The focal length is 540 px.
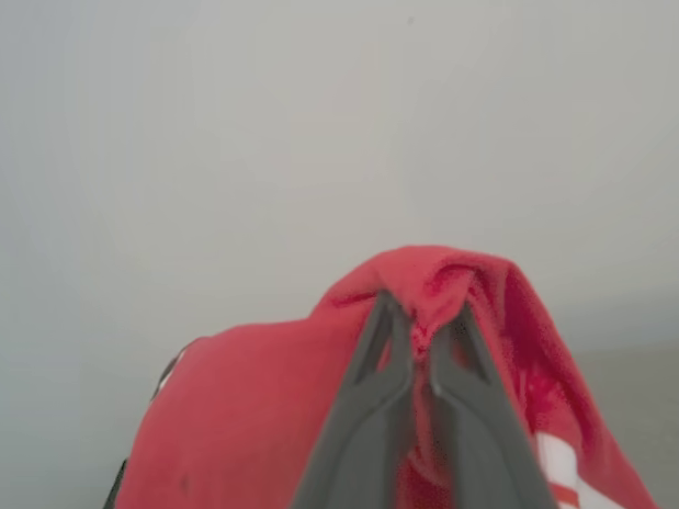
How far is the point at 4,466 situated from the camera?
0.777 meters

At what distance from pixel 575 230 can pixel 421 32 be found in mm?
286

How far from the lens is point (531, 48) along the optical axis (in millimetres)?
446

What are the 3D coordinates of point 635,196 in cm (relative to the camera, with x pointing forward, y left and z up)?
(53.9, -32.0, 6.1)

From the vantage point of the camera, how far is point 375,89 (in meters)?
0.485

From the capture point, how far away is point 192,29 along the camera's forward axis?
46.4 centimetres

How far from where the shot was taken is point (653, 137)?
492 mm

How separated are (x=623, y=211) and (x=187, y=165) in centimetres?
46.2

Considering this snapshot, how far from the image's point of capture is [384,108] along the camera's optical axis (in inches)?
19.54

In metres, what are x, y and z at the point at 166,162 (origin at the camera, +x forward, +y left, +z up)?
(0.554, 0.168, 0.091)

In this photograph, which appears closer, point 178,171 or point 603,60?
point 603,60

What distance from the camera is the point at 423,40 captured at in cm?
45.0

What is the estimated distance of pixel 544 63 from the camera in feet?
1.485

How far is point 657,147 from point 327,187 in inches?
13.46

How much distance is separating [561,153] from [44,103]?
49.0 cm

